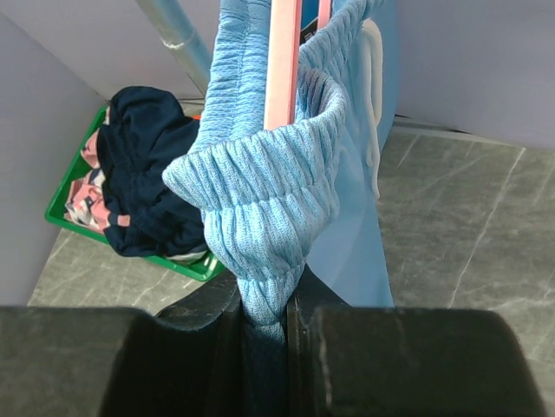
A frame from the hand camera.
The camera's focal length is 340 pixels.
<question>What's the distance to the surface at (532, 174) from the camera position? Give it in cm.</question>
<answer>48.5 centimetres.</answer>
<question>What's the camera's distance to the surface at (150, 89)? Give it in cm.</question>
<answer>57.6 centimetres.</answer>
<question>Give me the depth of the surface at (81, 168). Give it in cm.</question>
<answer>65.1 centimetres.</answer>
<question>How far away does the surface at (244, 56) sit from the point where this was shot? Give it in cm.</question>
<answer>10.1 centimetres.</answer>
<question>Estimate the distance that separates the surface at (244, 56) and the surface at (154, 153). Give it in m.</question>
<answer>0.455 metres.</answer>
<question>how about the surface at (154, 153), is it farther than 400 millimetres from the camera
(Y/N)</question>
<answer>Y.</answer>
